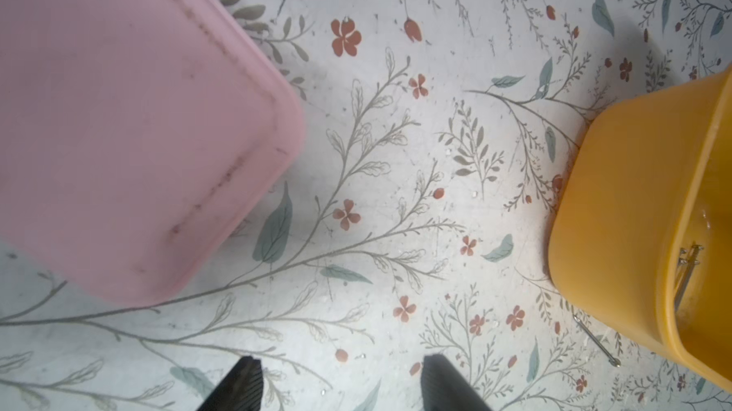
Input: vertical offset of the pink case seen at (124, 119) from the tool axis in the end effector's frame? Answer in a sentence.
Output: The TCP, moving up or down in the gripper's frame to center on the pink case seen at (124, 119), needs to go 7.5 centimeters up.
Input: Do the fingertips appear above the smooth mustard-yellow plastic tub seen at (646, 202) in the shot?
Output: No.
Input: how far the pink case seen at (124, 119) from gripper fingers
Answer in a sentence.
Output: The pink case is 9.9 centimeters away.
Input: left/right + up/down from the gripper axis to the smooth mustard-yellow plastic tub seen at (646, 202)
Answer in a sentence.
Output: Go 16.1 centimeters to the right and 2.8 centimeters up.
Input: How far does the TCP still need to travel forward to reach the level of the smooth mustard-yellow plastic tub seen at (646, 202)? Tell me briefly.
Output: About 6.8 centimeters.
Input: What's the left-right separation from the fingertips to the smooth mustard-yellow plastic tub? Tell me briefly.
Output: 16.1 centimeters to the right, more or less.
